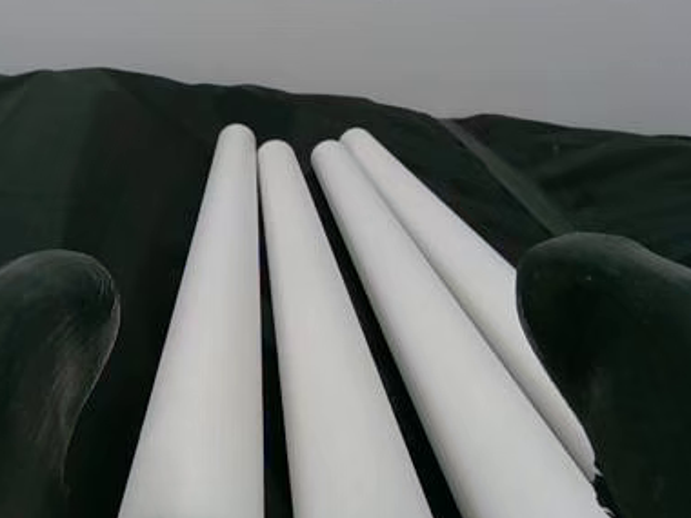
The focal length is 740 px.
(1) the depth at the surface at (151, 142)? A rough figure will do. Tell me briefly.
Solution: In camera coordinates, the surface at (151, 142) has a depth of 450 mm.
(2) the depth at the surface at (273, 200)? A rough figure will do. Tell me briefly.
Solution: In camera coordinates, the surface at (273, 200) has a depth of 372 mm.
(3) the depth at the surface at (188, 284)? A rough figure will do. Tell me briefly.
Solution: In camera coordinates, the surface at (188, 284) has a depth of 283 mm.
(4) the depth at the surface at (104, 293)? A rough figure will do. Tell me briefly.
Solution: In camera coordinates, the surface at (104, 293) has a depth of 92 mm.
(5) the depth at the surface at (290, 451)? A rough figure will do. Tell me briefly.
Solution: In camera coordinates, the surface at (290, 451) has a depth of 214 mm.
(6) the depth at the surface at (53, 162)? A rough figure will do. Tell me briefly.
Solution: In camera coordinates, the surface at (53, 162) has a depth of 396 mm.
